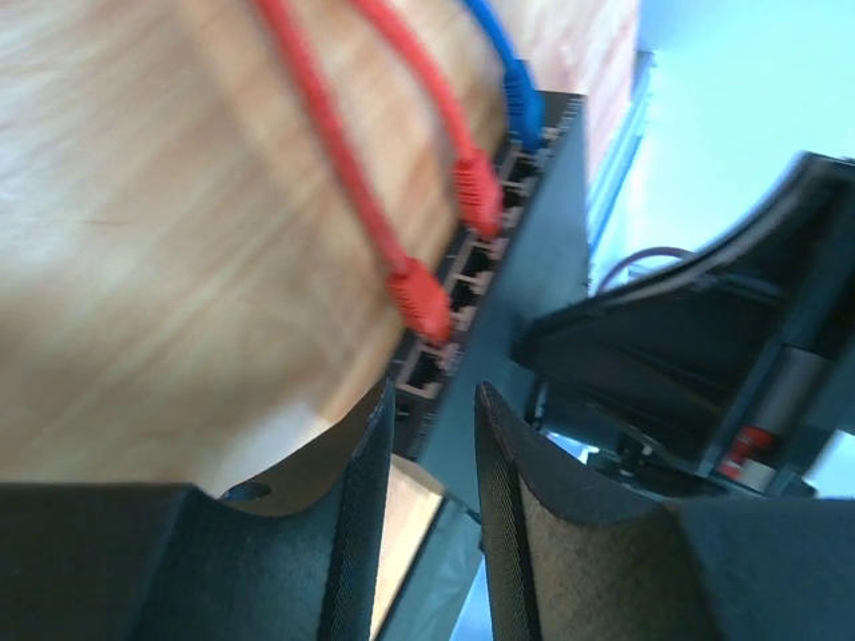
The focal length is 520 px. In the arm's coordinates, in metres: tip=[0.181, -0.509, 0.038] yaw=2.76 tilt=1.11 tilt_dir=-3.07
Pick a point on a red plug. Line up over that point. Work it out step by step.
Red plug: at (422, 301)
Spot straight below the gripper: (358, 372)
Offset right in the picture ≈ 0.013 m
Offset up in the picture ≈ 0.022 m
Picture right, in the arm's axes = (cos(yaw), sin(yaw)) = (cos(2.76), sin(2.76)) = (-0.928, 0.372)
Picture up, in the arm's axes = (-sin(yaw), cos(yaw)) = (-0.372, -0.928)
Move = offset right × picture right + offset up × picture up = 0.013 × (-0.928, 0.372) + 0.022 × (-0.372, -0.928) = (-0.020, -0.016) m
Target = tip + move = (0.181, -0.509) + (-0.020, -0.016) = (0.161, -0.525) m
Distance to move = √((-0.020)² + (-0.016)²) = 0.026 m
Lined up before the move (within 0.02 m)? 0.026 ≥ 0.02, so no
